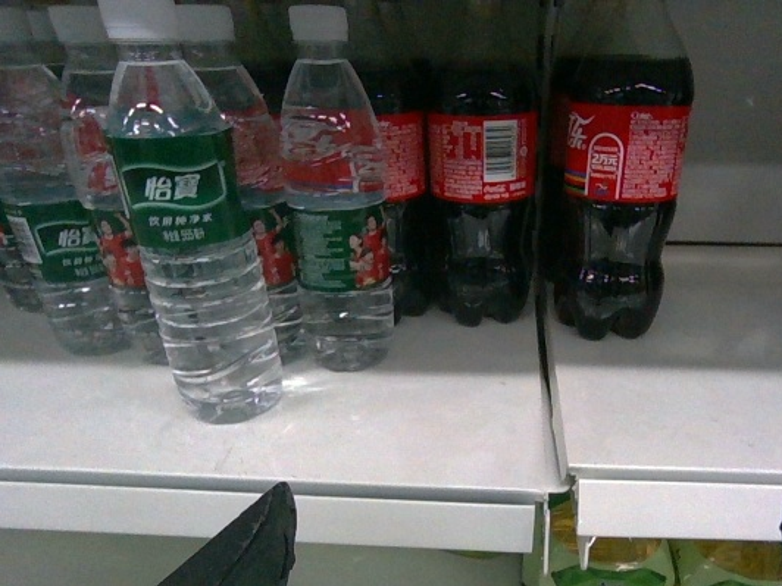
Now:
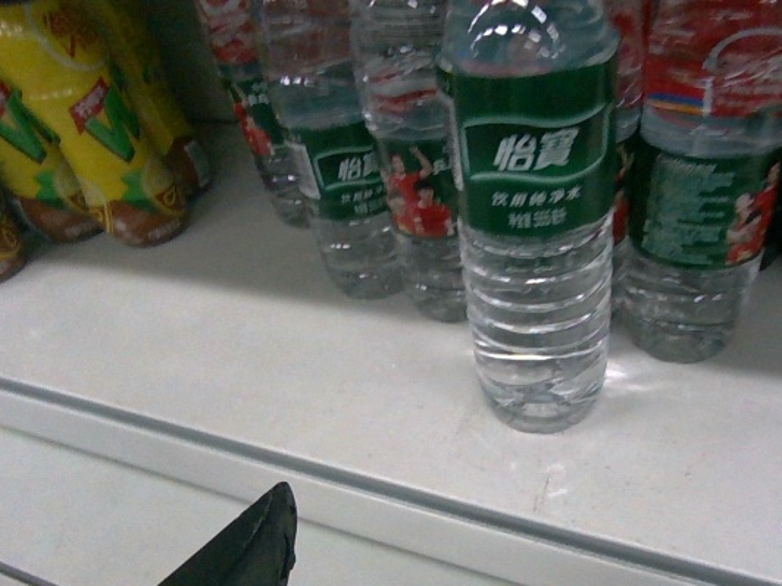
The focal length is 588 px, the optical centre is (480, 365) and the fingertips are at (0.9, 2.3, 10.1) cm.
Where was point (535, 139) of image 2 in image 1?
[170, 179]
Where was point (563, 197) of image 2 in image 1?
[199, 220]
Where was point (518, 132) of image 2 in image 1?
[157, 174]
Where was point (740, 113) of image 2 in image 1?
[334, 181]
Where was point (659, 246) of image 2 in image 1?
[309, 277]
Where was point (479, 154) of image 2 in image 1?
[134, 190]
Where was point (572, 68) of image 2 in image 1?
[188, 135]
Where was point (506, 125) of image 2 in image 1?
[147, 169]
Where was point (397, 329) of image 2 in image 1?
[118, 373]
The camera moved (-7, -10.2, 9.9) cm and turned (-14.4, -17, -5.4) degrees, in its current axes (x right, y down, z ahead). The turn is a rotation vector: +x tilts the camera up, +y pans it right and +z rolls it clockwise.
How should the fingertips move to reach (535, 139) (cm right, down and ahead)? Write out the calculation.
In image 1: (170, 179)
Lens distortion: small
With the camera's turn undone = (170, 179) rotated by (14.4, 17, 5.4) degrees = (371, 6)
Disparity in x = 371 - 535 = -164 px
Pixels from centre = 371 - 480 = -109 px
Depth = (focal length * move right - pixels from centre * move ahead) / disparity = (588 * (-7) - (-109) * 9.9) / (-164) = (-4116 - (-1079.1)) / (-164) = -3036.9 / (-164) = 18.5 cm
Right of the camera = (x - centre x) * depth / focal length = (535 - 480) * 18.5 / 588 = 1.7 cm
Down from the camera = (y - centre y) * depth / focal length = (139 - 365) * 18.5 / 588 = -7.1 cm
From the fingertips = (right, down, depth) - fingertips = (1.7, -7.1, 18.5) - (0.9, 2.3, 10.1) = (0.8, -9.4, 8.4) cm
Between the fingers? no
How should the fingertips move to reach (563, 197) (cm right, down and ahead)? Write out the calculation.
In image 1: (199, 220)
Lens distortion: small
With the camera's turn undone = (199, 220) rotated by (14.4, 17, 5.4) degrees = (397, 51)
Disparity in x = 397 - 563 = -166 px
Pixels from centre = 397 - 480 = -83 px
Depth = (focal length * move right - pixels from centre * move ahead) / disparity = (588 * (-7) - (-83) * 9.9) / (-166) = (-4116 - (-821.7)) / (-166) = -3294.3 / (-166) = 19.8 cm
Right of the camera = (x - centre x) * depth / focal length = (563 - 480) * 19.8 / 588 = 2.8 cm
Down from the camera = (y - centre y) * depth / focal length = (197 - 365) * 19.8 / 588 = -5.7 cm
From the fingertips = (right, down, depth) - fingertips = (2.8, -5.7, 19.8) - (0.9, 2.3, 10.1) = (1.9, -8.0, 9.7) cm
Between the fingers? no
